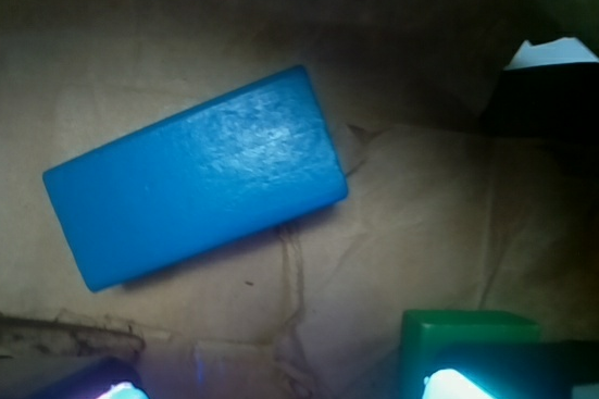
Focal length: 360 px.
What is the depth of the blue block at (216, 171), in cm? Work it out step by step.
True span ≈ 5.9 cm
Endpoints: (63, 230), (325, 130)
Span in the image = sqrt((325 - 63)^2 + (230 - 130)^2) = 280 px
Depth = focal length * true span / span in the image = 360 * 5.9 / 280 = 7.6 cm
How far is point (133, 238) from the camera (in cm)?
7.6
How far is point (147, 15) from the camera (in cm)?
8.3
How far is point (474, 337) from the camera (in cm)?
8.0
